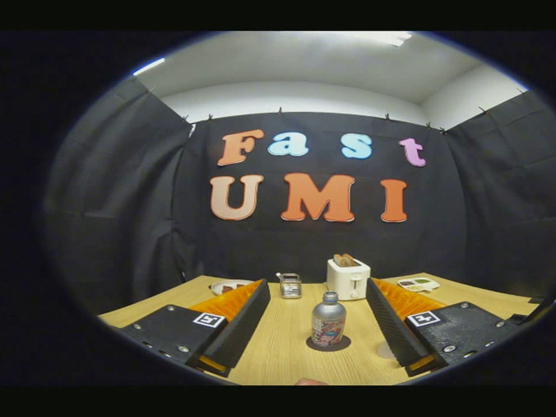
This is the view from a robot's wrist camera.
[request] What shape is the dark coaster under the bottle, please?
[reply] Round and flat.
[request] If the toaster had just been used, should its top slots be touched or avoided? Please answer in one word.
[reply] Avoided
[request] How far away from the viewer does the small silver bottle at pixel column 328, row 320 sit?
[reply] Around 32.3 cm.
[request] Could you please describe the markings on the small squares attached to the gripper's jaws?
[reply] They are black-and-white square markers with a blocky pattern.
